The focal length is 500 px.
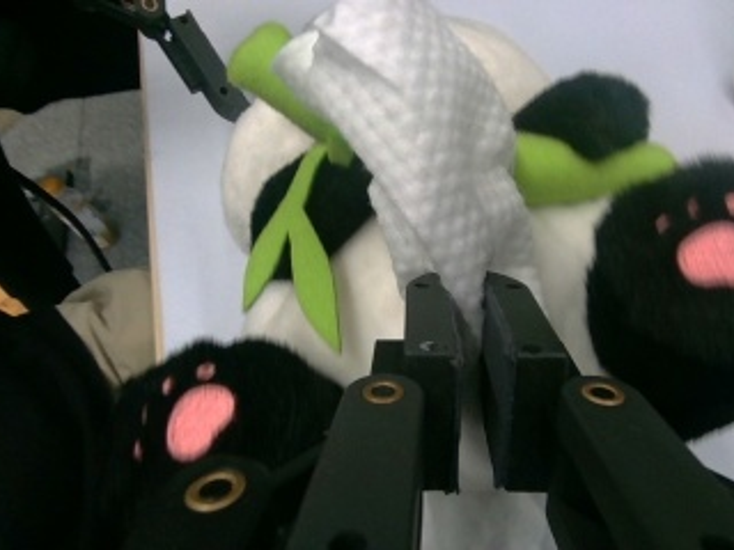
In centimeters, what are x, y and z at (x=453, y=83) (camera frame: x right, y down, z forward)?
(1.6, -3.6, 9.2)

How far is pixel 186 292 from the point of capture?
264 mm

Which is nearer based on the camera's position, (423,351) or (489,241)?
(423,351)

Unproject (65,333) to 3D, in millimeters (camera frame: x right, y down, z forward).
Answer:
(-211, 41, 370)

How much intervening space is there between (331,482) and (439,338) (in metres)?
0.03

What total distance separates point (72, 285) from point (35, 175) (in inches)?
43.38

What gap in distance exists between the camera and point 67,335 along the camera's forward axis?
0.37m

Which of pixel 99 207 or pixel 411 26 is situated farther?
pixel 99 207

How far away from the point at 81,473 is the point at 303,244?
0.854ft

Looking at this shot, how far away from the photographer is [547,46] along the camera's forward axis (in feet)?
1.05

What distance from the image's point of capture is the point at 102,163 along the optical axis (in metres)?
1.42

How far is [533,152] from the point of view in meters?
0.11

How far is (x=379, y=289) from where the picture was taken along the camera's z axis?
0.11 m

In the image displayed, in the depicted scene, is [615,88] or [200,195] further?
[200,195]

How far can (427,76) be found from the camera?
0.297ft

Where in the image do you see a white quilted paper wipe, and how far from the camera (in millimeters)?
(443, 150), 91 millimeters

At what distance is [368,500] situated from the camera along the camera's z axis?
0.05 meters

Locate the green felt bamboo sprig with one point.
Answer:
(299, 244)

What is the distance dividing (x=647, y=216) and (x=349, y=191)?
0.07 m
